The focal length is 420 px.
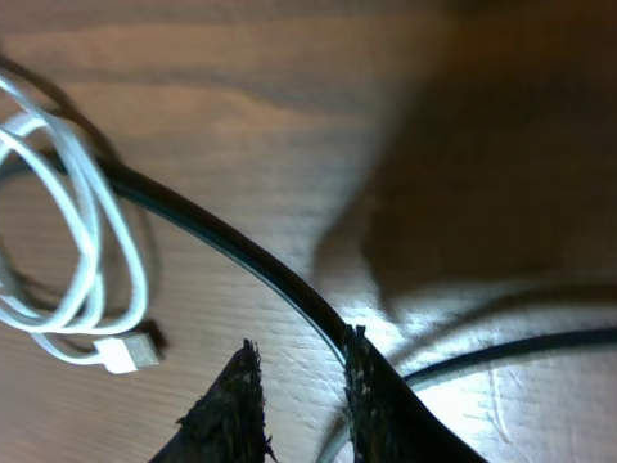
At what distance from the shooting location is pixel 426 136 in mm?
92

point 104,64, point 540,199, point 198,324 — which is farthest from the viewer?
point 198,324

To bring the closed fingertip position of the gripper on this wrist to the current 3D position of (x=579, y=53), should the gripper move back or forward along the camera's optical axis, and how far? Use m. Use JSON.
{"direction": "back", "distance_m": 0.017}

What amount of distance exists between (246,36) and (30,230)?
114mm

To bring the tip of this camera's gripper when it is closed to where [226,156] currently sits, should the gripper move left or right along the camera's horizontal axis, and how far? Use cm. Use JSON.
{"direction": "left", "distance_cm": 1.7}

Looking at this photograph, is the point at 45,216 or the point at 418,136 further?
the point at 45,216

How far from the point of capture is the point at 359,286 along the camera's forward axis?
11.0 centimetres

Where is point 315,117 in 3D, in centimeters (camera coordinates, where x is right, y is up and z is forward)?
(0.2, 2.7, 9.9)

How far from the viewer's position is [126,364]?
0.485 ft

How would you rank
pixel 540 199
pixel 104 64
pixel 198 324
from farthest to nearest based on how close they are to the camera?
1. pixel 198 324
2. pixel 104 64
3. pixel 540 199

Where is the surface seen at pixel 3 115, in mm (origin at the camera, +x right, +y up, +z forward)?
(-103, 39, 135)

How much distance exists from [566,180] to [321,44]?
0.06m

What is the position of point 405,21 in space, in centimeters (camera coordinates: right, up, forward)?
(2.0, 4.3, 8.5)

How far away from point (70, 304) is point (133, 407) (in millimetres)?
52

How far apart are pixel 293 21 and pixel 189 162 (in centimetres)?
4.7

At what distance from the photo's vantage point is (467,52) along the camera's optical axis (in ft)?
0.27

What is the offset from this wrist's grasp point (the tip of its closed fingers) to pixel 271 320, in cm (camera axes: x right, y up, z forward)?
(-0.6, 0.8, 2.9)

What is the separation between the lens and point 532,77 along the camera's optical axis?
8.1 cm

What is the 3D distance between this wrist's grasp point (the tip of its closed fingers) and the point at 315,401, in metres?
0.04

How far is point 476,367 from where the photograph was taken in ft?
0.35

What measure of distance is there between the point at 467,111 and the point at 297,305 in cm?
6.6

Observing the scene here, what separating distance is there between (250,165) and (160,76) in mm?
34

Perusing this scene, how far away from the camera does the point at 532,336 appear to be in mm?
98

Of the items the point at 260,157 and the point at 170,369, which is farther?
the point at 170,369

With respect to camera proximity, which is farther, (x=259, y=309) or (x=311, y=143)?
(x=259, y=309)

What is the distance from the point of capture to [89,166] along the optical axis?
0.401 ft

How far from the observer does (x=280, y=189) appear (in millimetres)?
108
